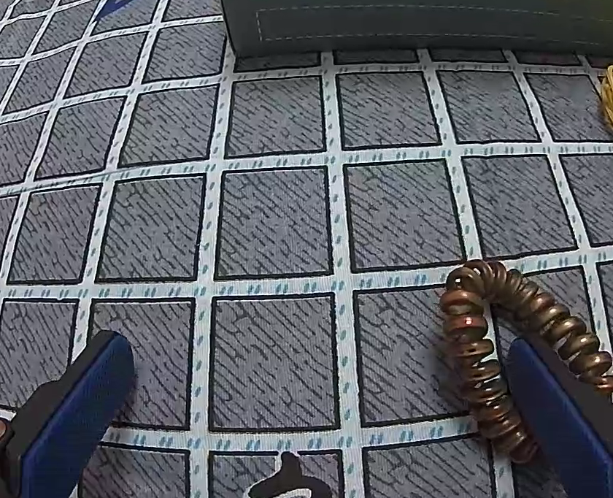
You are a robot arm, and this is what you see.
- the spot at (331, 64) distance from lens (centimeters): 16.4
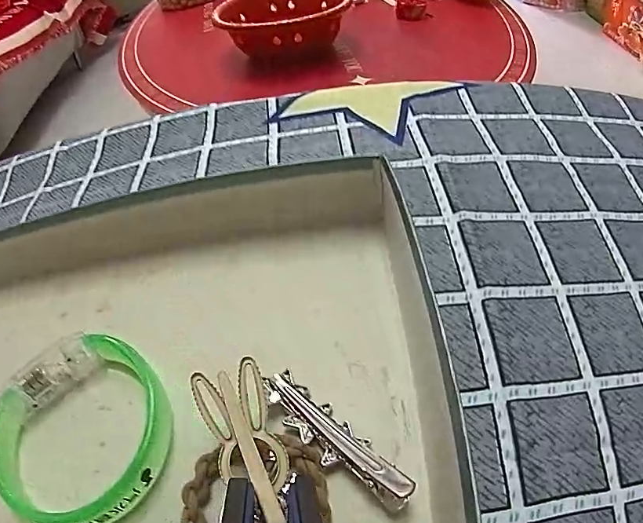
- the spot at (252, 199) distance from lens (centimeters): 19.8
